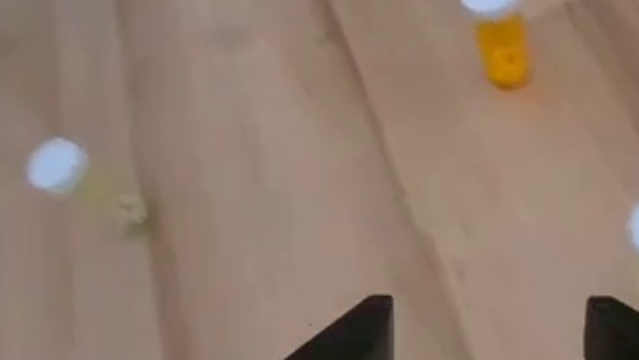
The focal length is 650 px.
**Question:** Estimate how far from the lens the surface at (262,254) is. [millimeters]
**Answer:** 333 millimeters

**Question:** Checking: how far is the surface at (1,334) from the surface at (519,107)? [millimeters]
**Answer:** 295 millimeters

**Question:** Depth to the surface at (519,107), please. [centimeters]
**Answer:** 31.4 centimeters

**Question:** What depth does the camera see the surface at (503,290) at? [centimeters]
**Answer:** 27.4 centimeters

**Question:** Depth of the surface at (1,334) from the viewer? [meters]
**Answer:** 0.374 meters

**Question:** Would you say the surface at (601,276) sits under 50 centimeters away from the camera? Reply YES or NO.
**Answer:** YES

